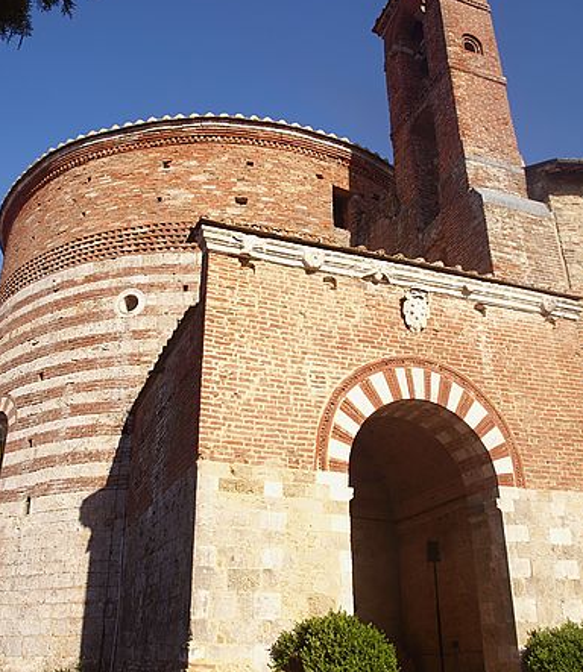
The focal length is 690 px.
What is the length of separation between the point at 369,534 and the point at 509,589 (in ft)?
12.0

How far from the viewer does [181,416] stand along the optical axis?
892 cm

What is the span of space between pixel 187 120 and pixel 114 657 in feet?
37.6

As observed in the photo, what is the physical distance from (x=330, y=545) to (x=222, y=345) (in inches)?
103

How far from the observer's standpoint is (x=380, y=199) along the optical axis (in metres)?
17.4

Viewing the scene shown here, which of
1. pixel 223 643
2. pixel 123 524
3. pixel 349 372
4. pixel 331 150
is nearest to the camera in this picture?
pixel 223 643

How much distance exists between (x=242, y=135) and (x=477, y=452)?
1028 centimetres

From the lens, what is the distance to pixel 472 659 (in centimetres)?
983

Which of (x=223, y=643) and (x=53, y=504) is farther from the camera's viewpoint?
(x=53, y=504)

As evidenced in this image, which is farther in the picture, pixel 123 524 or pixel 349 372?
pixel 123 524

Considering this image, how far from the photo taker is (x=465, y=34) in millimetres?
15633

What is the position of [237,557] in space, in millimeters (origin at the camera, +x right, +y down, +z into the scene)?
(-559, 2316, 7327)

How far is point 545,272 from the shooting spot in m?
12.4

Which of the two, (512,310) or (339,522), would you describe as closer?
(339,522)

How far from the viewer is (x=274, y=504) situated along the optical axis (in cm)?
771

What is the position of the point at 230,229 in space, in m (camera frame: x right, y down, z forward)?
(-0.77, -1.34, 8.68)

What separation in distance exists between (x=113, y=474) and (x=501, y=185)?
30.7ft

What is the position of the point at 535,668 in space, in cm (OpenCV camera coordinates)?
(273, 372, 775)

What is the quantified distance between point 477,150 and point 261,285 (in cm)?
727

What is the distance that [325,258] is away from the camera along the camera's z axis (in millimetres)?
9216

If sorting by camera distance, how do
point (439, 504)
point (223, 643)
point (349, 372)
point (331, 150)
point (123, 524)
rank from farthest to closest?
point (331, 150) > point (123, 524) > point (439, 504) > point (349, 372) > point (223, 643)

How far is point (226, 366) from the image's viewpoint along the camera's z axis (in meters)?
8.14

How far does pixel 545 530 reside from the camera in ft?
29.1
